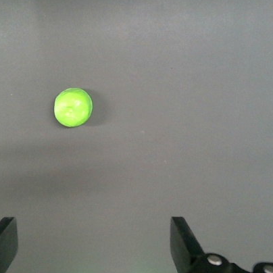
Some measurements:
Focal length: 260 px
Guess how far the apple located at <72, 107> is from the lens. [centimeters] A rough figure will do. Return JSON.
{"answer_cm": 49}
What's the actual width across the apple located at <72, 107>? [centimeters] A rough figure will do. Return JSON.
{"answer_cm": 8}
